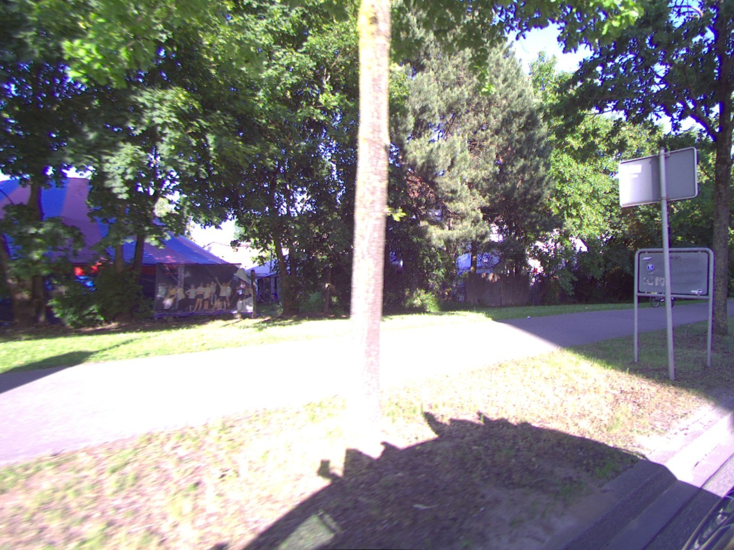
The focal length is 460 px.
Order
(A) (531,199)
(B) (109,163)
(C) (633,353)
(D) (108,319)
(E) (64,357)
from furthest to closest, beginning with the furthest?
(A) (531,199) > (D) (108,319) > (B) (109,163) > (C) (633,353) > (E) (64,357)

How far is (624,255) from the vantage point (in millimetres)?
24794

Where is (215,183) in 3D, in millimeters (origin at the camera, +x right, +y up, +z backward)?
(-4141, 2429, -12544)

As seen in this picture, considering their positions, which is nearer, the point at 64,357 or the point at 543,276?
the point at 64,357

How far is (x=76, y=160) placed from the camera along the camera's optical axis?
8.05 meters

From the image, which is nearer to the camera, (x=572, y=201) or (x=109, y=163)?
(x=109, y=163)

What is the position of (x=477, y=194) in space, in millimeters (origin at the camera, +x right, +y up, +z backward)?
(4641, 3263, -18990)

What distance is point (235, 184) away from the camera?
1426 cm

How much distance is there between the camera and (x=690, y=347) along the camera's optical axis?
8.19 m

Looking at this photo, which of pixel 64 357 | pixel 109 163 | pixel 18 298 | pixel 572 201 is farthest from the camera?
pixel 572 201

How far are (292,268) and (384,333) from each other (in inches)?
373

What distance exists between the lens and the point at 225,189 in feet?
43.7

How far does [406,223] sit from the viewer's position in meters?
18.6

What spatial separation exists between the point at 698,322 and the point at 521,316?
4831 millimetres

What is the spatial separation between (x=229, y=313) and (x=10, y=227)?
790 cm

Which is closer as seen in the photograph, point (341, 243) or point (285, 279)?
point (341, 243)

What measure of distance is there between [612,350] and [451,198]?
34.2 feet

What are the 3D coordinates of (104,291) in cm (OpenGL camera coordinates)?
(-753, -44, -1321)

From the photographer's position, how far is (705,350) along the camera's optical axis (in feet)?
26.0

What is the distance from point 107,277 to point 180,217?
4.97 m

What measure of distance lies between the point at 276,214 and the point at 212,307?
266 inches

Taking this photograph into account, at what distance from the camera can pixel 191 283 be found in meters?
14.9

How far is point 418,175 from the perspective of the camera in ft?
53.3
